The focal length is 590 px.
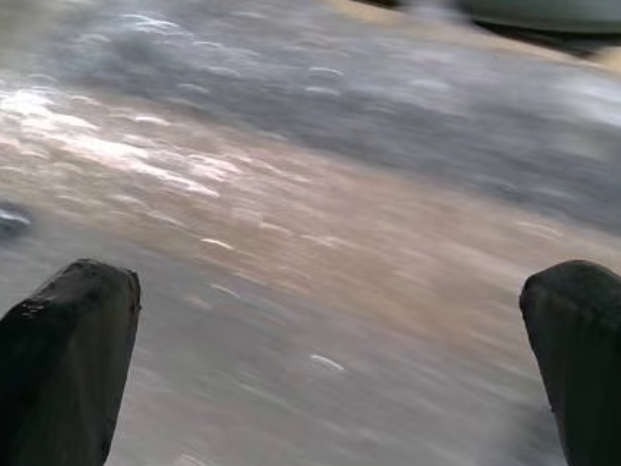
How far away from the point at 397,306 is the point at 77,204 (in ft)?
0.439

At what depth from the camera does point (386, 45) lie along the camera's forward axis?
23.0 centimetres

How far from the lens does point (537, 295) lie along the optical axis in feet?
0.326

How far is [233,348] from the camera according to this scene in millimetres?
226

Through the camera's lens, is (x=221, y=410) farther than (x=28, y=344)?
Yes

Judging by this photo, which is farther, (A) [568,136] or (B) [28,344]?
(A) [568,136]

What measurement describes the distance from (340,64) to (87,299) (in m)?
0.173

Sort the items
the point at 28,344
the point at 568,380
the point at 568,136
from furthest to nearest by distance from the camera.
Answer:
1. the point at 568,136
2. the point at 568,380
3. the point at 28,344

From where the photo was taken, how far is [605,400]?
79 millimetres

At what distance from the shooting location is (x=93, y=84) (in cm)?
23.8

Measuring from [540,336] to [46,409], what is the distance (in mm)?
77

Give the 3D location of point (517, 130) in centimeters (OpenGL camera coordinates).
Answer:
(7.2, 3.5, -20.7)

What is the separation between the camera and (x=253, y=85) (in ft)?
0.751

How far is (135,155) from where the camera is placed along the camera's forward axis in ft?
0.755

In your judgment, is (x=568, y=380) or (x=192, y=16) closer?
(x=568, y=380)

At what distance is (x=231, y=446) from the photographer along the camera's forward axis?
0.232 meters

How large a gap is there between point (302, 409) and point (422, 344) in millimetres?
53

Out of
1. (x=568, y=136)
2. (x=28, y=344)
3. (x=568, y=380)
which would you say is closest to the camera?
(x=28, y=344)

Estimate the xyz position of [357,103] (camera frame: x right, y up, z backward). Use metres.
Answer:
(0.017, 0.047, -0.216)

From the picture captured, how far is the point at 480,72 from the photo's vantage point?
0.727 ft

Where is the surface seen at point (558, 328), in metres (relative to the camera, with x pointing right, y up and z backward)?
(0.039, -0.015, -0.093)

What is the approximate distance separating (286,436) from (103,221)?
112 millimetres

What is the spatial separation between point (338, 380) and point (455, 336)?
0.149 ft
